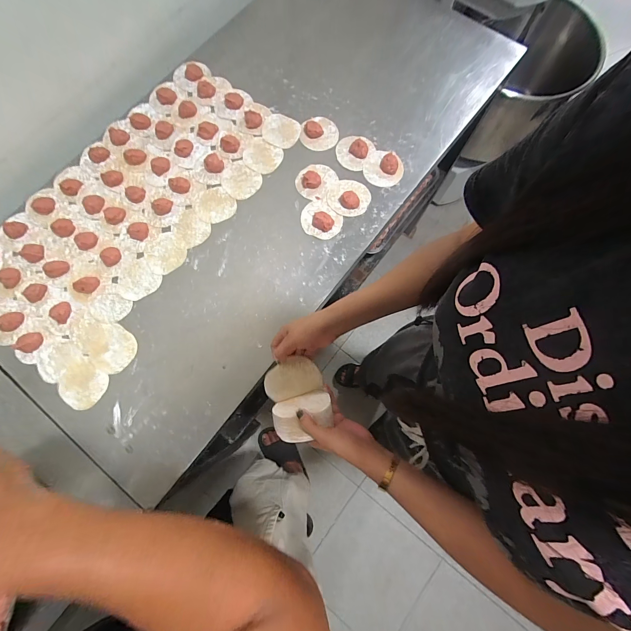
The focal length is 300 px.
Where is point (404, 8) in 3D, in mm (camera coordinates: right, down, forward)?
(243, -845, 827)

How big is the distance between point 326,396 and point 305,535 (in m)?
0.88

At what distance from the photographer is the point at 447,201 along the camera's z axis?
4.656 ft

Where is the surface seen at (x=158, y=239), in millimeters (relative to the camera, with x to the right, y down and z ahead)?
(-305, -148, 586)

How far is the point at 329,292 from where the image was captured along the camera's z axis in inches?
22.06

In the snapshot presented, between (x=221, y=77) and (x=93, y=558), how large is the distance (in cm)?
84.1

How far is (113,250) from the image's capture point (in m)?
0.57

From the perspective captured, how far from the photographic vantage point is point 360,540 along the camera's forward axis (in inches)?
44.77

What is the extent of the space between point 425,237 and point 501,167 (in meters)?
1.24

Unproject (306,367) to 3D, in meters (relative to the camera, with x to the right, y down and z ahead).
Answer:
(-0.014, 0.083, 0.479)

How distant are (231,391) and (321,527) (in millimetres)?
888

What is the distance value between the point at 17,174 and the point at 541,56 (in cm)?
142.9

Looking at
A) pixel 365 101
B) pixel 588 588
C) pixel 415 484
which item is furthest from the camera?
pixel 365 101

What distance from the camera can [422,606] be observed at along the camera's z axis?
109.9 centimetres

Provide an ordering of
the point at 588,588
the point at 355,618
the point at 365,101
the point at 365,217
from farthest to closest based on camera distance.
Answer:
the point at 355,618 → the point at 365,101 → the point at 365,217 → the point at 588,588

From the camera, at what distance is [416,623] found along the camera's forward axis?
1069mm

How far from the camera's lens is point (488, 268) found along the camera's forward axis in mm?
223

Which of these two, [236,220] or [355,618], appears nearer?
[236,220]

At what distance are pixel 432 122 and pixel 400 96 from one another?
9.9 cm

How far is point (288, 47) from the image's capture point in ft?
2.71

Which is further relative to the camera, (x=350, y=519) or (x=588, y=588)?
(x=350, y=519)

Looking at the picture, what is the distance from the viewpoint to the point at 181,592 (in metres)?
0.23

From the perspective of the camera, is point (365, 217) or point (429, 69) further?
point (429, 69)
